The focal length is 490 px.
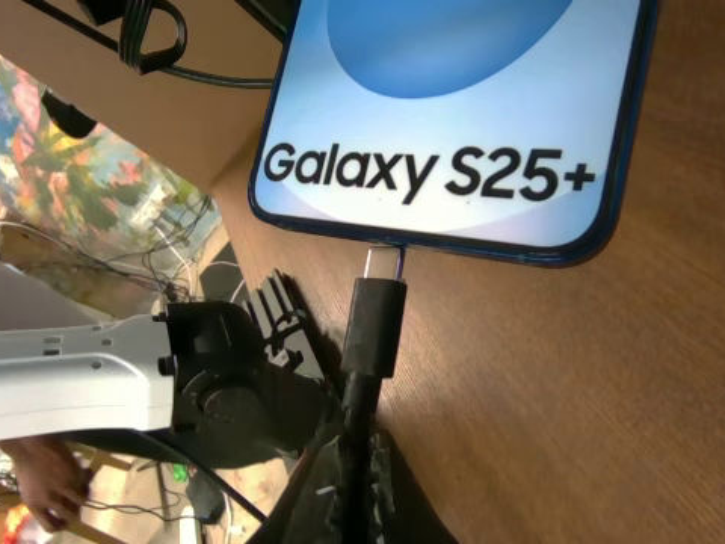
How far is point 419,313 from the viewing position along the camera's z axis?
0.430m

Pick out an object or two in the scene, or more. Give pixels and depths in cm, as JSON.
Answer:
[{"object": "black connector", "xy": [378, 327], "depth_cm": 9.5}]

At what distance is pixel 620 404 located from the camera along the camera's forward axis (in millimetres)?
299

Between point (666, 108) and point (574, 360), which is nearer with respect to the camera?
point (574, 360)

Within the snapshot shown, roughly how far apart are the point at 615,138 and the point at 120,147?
2.446 metres

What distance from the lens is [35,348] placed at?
28.7 cm

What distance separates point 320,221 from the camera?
0.101 metres

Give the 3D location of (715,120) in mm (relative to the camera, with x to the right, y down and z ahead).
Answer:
(246, -106, 339)

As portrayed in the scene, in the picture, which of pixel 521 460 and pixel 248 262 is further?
pixel 248 262

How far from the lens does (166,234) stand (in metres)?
2.462

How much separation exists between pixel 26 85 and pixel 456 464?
2.323 metres

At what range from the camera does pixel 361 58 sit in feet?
0.344

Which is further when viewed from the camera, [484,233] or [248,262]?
[248,262]

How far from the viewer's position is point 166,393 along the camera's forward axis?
0.310 m

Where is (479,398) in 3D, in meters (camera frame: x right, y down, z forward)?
(0.086, 0.092, 0.359)

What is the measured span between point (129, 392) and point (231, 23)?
1.961 feet

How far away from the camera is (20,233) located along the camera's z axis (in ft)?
6.862

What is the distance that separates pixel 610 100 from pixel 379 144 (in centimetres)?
4.1
